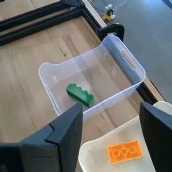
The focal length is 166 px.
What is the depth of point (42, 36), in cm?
48.7
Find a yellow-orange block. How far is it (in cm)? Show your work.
Position in the image: (124, 151)
Endpoints: (108, 155), (140, 148)
Apparent size = √((140 - 108)² + (155 - 148)²) = 33 px
True size ≈ 6.5 cm
Depth = focal length · true size / apparent size = 166 · 6.5 / 33 = 32.7 cm
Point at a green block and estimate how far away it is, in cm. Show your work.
Position in the image: (80, 94)
Endpoints: (67, 86), (93, 102)
Apparent size = √((93 - 67)² + (102 - 86)²) = 31 px
True size ≈ 6.8 cm
Depth = focal length · true size / apparent size = 166 · 6.8 / 31 = 36.4 cm
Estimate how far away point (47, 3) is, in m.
0.546
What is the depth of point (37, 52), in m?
0.460
